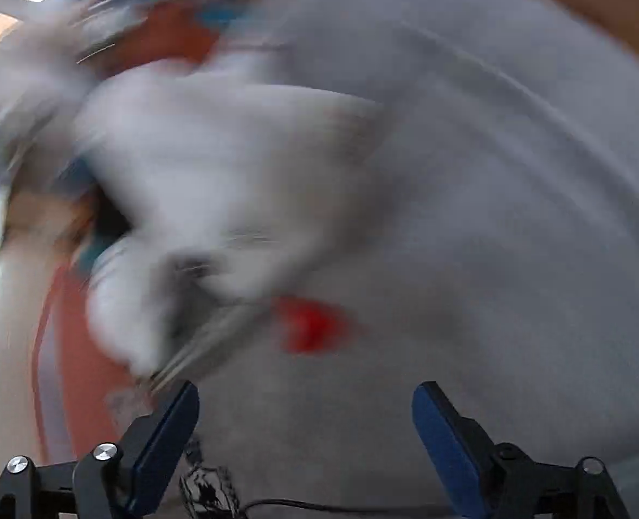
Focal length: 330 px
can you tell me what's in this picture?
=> a blurry view past two dark gripper fingers with blue pads, showing a rumpled white thing and a small red object on a grey surface, with some clutter on the left.
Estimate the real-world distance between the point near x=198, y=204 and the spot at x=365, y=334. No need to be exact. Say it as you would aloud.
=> Fifteen centimetres.
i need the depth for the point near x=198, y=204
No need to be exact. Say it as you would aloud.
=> Twenty-three centimetres.
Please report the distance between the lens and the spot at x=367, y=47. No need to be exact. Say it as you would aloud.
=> Twenty-four centimetres.
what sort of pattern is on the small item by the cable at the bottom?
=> black and white, irregular patches
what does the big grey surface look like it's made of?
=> some kind of fabric
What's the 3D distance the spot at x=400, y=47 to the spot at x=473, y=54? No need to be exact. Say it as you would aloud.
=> Six centimetres.
